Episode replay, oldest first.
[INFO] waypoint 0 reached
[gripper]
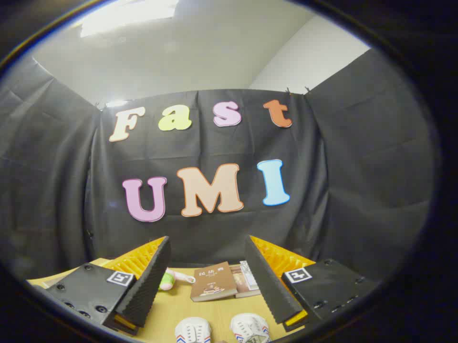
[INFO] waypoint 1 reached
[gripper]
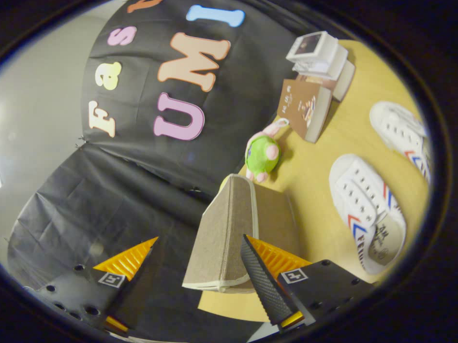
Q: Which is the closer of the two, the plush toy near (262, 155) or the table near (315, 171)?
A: The table.
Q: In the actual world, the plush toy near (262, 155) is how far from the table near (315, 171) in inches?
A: 7.0 in.
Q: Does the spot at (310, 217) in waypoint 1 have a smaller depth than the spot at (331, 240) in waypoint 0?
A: Yes.
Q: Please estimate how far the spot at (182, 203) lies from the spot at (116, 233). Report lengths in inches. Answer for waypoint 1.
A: 19.1 in.
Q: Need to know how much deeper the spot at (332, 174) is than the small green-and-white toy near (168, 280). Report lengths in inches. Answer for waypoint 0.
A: 18.2 in.
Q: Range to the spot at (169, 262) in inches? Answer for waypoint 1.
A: 26.8 in.
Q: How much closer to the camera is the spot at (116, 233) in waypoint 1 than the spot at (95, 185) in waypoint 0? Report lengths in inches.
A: 5.3 in.
